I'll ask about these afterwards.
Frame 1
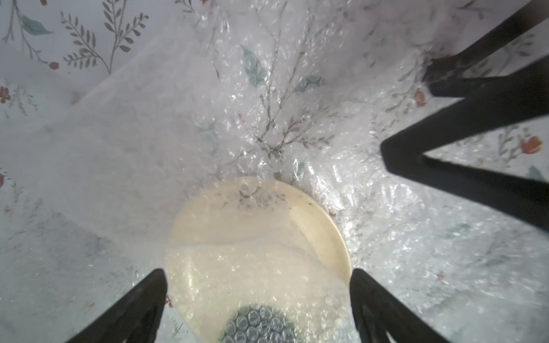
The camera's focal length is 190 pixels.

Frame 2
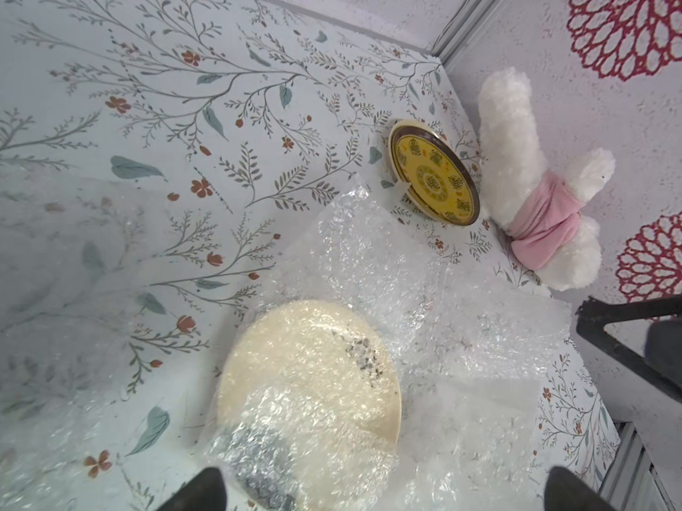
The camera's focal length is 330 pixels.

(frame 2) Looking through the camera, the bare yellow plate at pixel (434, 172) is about 465 mm away.
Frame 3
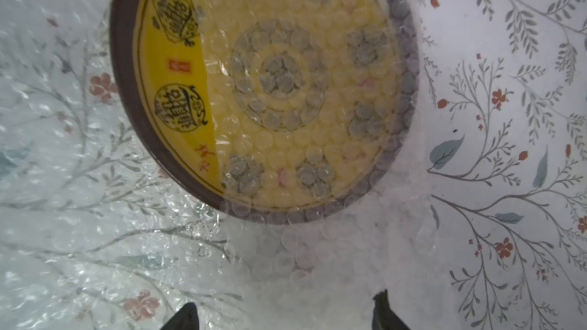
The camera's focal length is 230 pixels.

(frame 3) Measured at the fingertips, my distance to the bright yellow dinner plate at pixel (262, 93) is 106 mm.
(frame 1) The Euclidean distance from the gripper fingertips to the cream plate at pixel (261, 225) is 69 mm.
